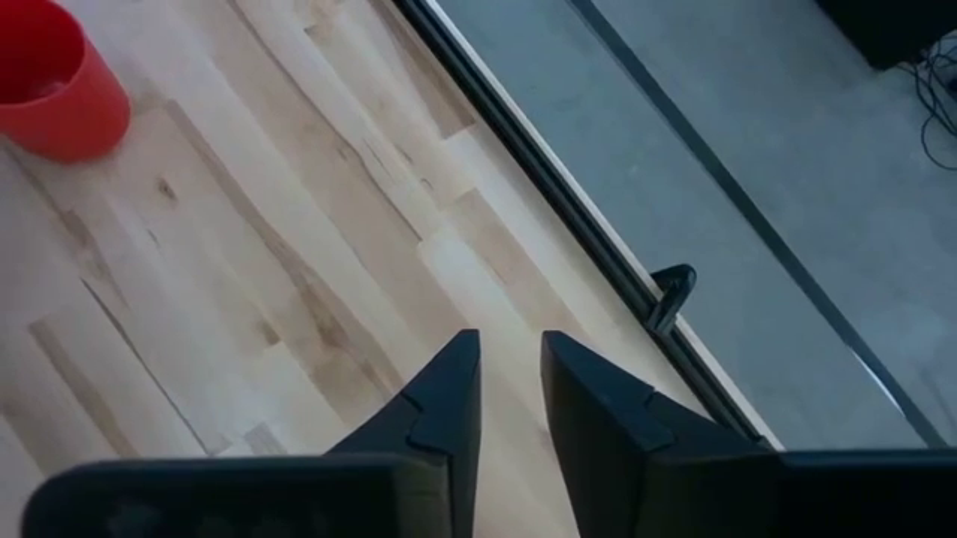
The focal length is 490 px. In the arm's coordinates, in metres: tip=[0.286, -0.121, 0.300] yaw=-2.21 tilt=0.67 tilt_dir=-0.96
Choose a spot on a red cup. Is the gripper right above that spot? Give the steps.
Red cup: pixel (65, 102)
Where the gripper would land: (399, 389)
Gap right in the picture ~ -0.232 m
Gap up in the picture ~ 0.176 m
Picture right, in the arm's axes = (cos(yaw), sin(yaw)) = (cos(-2.21), sin(-2.21)) = (-0.597, -0.803)
Picture up, in the arm's axes = (-sin(yaw), cos(yaw)) = (0.803, -0.597)
Move = gap right * picture right + gap up * picture up = -0.232 * (-0.597, -0.803) + 0.176 * (0.803, -0.597) = (0.280, 0.081) m
Target = tip + move = (0.286, -0.121) + (0.280, 0.081) = (0.566, -0.040) m
Distance to move = sqrt(0.280**2 + 0.081**2) = 0.291 m
Lined up (within 0.02 m)? 0.291 >= 0.02, so no
